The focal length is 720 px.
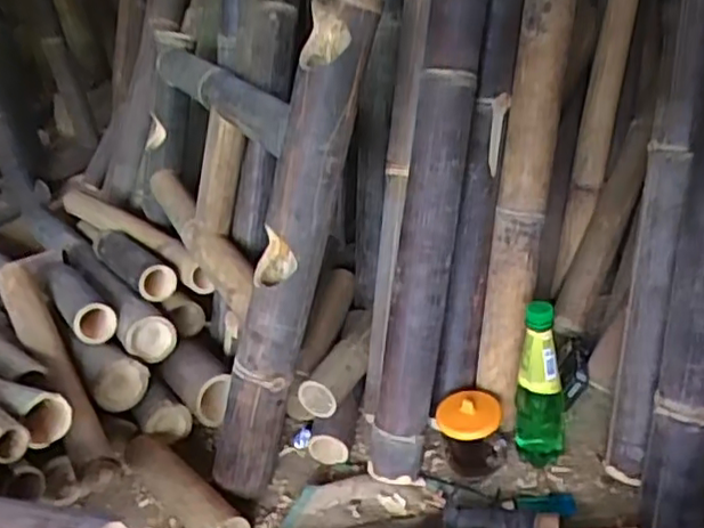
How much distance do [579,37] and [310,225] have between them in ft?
2.19

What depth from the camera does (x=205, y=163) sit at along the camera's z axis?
1.05 meters

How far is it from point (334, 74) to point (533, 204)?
0.29m

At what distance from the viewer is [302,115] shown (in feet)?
2.45

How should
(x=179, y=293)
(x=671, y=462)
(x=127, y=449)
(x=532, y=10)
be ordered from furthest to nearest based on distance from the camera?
(x=179, y=293)
(x=127, y=449)
(x=532, y=10)
(x=671, y=462)

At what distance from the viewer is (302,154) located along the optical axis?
75.8 cm

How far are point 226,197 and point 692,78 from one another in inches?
24.63

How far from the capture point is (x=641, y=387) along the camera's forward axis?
791 millimetres

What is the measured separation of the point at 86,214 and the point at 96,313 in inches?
21.06

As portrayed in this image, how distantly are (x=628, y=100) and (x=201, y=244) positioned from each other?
71.4 centimetres

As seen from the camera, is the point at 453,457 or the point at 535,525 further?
the point at 453,457

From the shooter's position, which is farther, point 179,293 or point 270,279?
point 179,293

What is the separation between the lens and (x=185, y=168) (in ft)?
4.39

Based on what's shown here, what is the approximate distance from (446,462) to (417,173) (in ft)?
1.20

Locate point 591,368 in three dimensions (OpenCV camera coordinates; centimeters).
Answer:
(31.8, 13.9, 95.0)

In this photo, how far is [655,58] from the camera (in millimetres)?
1201

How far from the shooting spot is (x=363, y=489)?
0.87 meters

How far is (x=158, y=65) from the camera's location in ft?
4.16

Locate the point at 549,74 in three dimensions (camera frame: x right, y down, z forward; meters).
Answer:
(0.225, -0.216, 0.819)

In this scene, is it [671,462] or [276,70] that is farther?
[276,70]

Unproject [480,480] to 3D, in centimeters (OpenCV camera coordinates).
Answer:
(15.7, 26.5, 87.6)

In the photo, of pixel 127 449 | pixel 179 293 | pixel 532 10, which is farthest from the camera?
pixel 179 293

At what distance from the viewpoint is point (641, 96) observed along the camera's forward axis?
118.4cm
